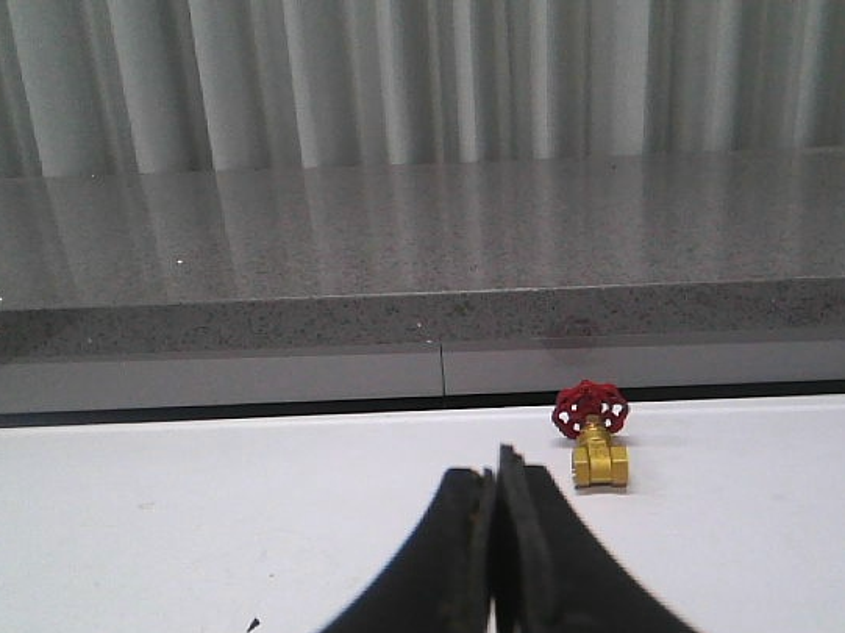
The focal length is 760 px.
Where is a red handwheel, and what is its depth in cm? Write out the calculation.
Position in the image: (583, 399)
Edges: (553, 413), (627, 402)
Size in the image = √((627 - 553)² + (413 - 402)²) = 75 px
Actual size ≈ 5.1 cm
Depth = focal length × actual size / size in the image = 760 × 5.1 / 75 = 51.7 cm
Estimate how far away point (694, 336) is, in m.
0.571
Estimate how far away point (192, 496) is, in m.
0.505
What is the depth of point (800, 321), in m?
0.549
